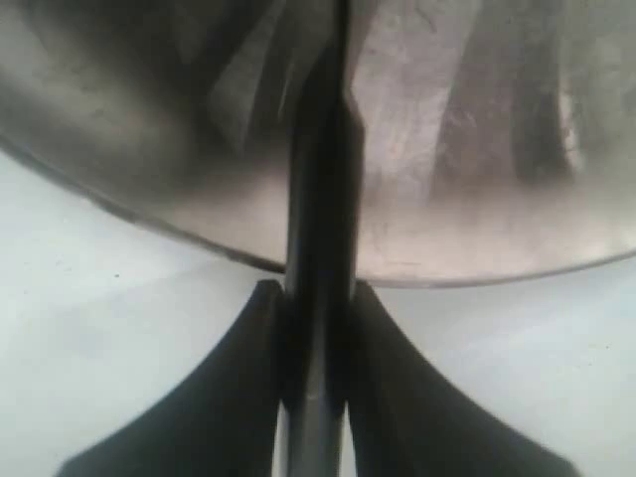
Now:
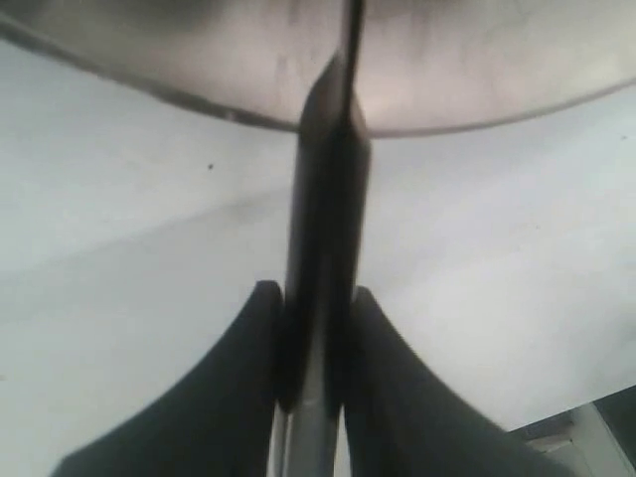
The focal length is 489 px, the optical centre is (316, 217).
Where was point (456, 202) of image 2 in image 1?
[531, 332]
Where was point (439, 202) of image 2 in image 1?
[514, 333]
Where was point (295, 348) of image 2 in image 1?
moved
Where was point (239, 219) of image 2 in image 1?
hidden
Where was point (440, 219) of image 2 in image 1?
[516, 346]
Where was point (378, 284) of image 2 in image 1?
hidden
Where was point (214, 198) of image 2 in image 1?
hidden
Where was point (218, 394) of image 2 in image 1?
on the gripper
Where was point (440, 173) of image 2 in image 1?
[514, 311]
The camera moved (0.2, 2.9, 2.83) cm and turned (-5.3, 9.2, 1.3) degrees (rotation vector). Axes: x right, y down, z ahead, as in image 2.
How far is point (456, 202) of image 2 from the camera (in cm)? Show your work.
In image 1: (531, 332)
Lens distortion: small
Corrected for the turn = (531, 332) rotated by (5.3, -9.2, -1.3) degrees = (442, 277)
Parallax in y = 277 - 202 = 75 px
Pixels from centre = 277 - 217 = 60 px
Depth = (focal length · move down - pixels from centre · move ahead) / parallax = (489 · 2.9 - 60 · 2.83) / 75 = (1418.1 - 169.8) / 75 = 1248.3 / 75 = 16.6 cm
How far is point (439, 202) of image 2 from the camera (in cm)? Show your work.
In image 1: (514, 333)
Lens distortion: small
Corrected for the turn = (514, 333) rotated by (5.3, -9.2, -1.3) degrees = (427, 278)
Parallax in y = 278 - 202 = 76 px
Pixels from centre = 278 - 217 = 61 px
Depth = (focal length · move down - pixels from centre · move ahead) / parallax = (489 · 2.9 - 61 · 2.83) / 76 = (1418.1 - 172.63) / 76 = 1245.47 / 76 = 16.4 cm
